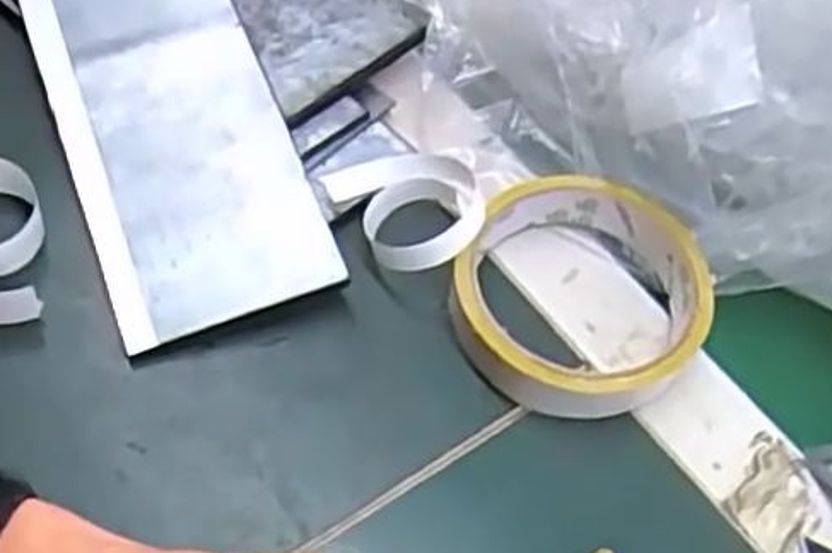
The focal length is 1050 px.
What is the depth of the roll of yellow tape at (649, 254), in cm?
38.1
